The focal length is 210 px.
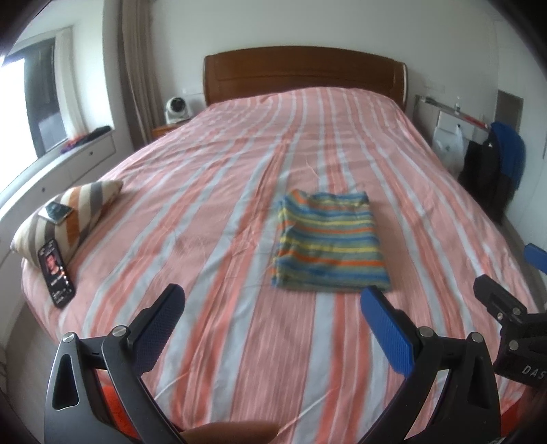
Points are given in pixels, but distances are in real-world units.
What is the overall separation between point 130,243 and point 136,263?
6.9cm

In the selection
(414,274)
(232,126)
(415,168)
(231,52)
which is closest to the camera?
(414,274)

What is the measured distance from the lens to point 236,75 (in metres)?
1.50

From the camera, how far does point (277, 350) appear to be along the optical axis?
0.23 meters

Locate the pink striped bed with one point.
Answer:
[222,219]

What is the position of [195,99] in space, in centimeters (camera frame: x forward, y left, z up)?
(180.7, 80.3, 132.1)

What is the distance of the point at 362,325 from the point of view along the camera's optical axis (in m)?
0.25

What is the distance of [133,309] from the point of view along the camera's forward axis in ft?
0.85

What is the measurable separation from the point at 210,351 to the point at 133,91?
2.38 m

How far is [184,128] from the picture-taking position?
3.709 ft

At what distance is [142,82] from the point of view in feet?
4.93

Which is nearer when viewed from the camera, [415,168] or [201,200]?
[201,200]

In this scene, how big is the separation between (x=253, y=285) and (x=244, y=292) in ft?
0.06

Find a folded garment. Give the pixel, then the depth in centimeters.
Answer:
(328,243), 35.7 centimeters

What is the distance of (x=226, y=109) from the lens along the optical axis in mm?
1478

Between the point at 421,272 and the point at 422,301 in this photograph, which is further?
the point at 421,272

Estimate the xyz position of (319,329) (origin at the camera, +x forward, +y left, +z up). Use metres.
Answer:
(0.249, -0.062, -0.138)

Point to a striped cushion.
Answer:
(75, 215)

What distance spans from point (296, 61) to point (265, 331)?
1885 mm

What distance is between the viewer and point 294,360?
220mm
